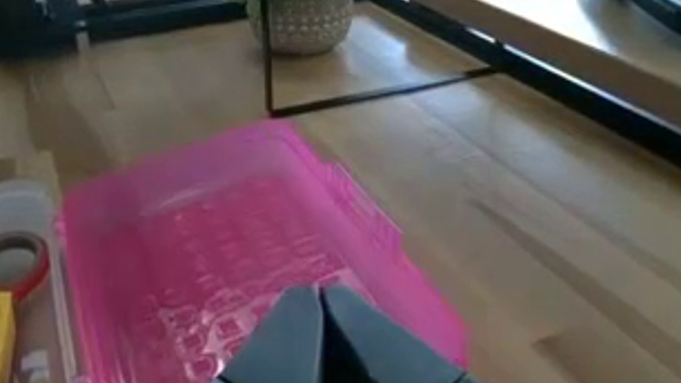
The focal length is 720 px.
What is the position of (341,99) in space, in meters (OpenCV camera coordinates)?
(-0.001, -0.073, 0.581)

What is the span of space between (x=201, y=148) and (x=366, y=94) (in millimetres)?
196

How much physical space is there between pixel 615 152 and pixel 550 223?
0.109 m

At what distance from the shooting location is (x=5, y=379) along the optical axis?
0.265 m

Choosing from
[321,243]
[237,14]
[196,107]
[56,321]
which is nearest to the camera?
[56,321]

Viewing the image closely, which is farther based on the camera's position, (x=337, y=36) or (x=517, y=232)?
(x=337, y=36)

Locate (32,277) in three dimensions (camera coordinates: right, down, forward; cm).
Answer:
(-15.4, 4.3, 34.6)

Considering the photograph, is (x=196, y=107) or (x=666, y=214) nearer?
(x=666, y=214)

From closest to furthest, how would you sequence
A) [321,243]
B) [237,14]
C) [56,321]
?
[56,321], [321,243], [237,14]

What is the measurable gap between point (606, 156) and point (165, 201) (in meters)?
0.287

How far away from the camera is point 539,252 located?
15.75 inches

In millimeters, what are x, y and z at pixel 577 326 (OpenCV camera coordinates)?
(108, 62, 349)

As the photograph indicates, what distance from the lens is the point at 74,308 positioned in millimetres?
333

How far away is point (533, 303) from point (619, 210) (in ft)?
0.358

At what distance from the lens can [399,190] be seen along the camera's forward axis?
456 mm

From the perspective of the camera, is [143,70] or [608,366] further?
[143,70]

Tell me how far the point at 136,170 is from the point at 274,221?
87mm

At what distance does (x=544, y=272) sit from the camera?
38.4 cm

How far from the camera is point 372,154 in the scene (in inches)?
19.65

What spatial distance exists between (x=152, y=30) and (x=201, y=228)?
40.8 centimetres

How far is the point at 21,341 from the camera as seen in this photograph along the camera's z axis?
1.046ft

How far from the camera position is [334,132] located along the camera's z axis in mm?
529

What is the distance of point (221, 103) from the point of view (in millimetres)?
576
